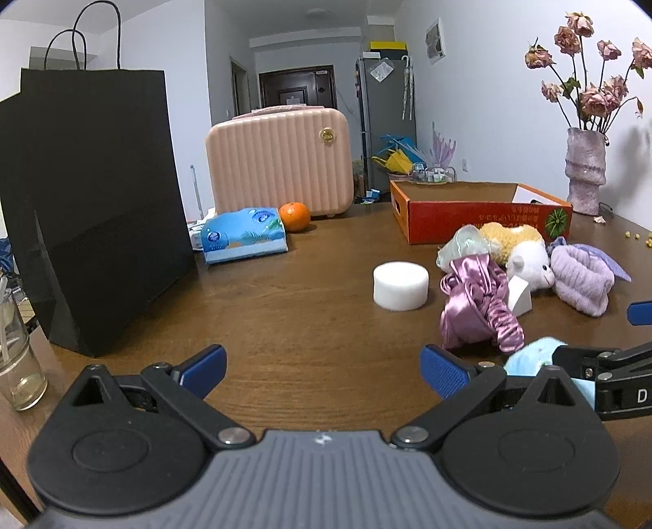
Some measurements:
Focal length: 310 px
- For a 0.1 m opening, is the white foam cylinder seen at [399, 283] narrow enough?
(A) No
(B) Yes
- B
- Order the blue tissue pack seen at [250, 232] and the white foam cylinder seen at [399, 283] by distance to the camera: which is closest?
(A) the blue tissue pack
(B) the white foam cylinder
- B
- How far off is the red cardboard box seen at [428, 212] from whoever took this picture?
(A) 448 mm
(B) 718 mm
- A
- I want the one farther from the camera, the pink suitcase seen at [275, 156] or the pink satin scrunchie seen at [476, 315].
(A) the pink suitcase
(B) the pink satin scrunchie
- A
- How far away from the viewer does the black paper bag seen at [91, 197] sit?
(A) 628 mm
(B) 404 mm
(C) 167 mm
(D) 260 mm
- D
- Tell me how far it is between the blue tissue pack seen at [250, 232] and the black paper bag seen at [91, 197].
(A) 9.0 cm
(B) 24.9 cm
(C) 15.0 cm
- B
